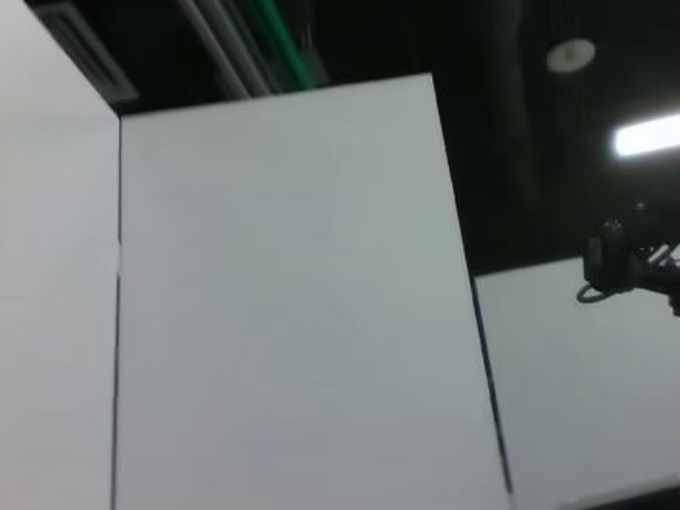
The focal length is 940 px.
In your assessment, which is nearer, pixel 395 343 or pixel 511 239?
pixel 395 343

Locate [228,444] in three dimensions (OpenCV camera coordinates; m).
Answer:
(-0.103, 0.175, 0.883)

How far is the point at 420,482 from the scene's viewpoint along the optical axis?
85.0cm

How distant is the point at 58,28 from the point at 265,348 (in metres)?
1.656

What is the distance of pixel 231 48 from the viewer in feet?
7.239

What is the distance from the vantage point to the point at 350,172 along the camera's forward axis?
0.984m

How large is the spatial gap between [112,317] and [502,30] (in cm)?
162.7

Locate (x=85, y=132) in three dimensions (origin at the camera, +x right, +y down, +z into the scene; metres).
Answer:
(-0.261, -0.126, 0.977)

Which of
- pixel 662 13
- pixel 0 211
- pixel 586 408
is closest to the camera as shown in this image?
pixel 0 211

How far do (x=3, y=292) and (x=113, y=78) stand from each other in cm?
180.8

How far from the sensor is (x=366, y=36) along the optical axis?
96.82 inches

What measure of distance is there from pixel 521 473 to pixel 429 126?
0.535 m

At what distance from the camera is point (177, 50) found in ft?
7.575

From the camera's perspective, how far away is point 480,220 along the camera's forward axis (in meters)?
2.685

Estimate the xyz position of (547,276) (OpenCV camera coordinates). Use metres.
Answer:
(0.306, 0.032, 1.385)

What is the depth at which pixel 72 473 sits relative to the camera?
817mm

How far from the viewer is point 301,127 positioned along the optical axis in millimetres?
1020

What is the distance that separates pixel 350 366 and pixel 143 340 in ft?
0.675

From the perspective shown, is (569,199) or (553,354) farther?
(569,199)

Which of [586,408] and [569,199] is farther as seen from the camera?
[569,199]

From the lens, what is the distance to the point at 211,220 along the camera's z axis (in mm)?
979

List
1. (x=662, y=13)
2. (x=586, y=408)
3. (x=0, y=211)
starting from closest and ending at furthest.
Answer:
(x=0, y=211)
(x=586, y=408)
(x=662, y=13)

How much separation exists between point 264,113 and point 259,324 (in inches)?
9.73
